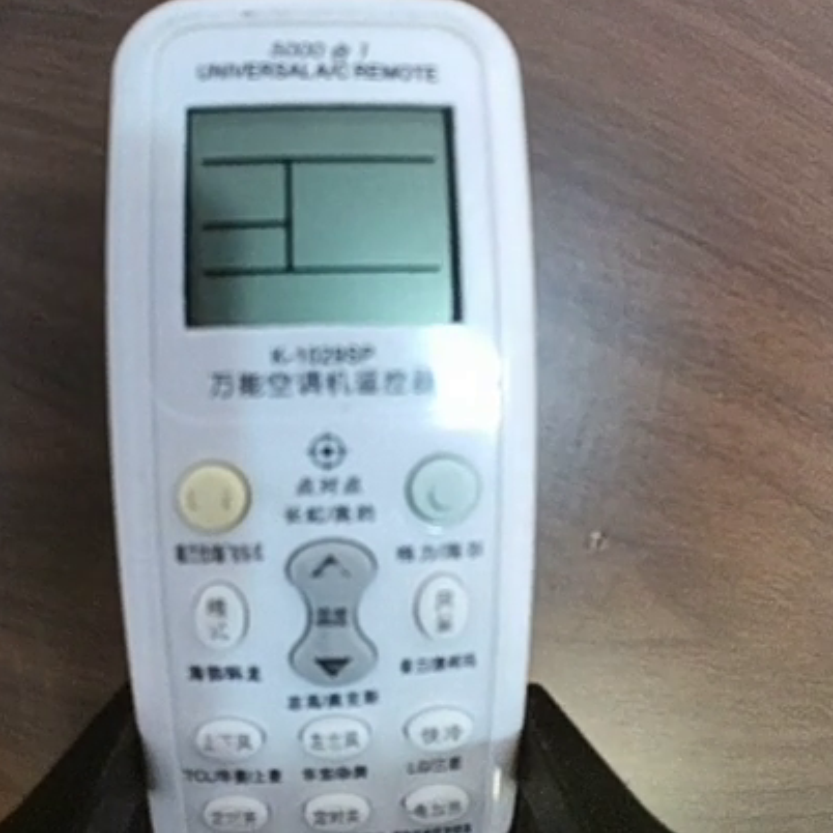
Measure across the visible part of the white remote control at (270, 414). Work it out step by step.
Actual span ~ 4.6 cm
Opposite edges: (112, 414), (535, 414)
Span in the image = 535 - 112 = 423 px
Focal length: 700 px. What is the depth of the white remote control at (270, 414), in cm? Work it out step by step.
Distance from the camera = focal length * actual span / span in the image = 700 * 4.6 / 423 = 7.6 cm
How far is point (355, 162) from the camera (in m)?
0.073
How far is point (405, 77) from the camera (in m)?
0.074
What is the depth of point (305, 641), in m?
0.072
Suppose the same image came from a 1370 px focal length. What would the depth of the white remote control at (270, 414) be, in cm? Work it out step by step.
Distance from the camera = focal length * actual span / span in the image = 1370 * 4.6 / 423 = 14.9 cm
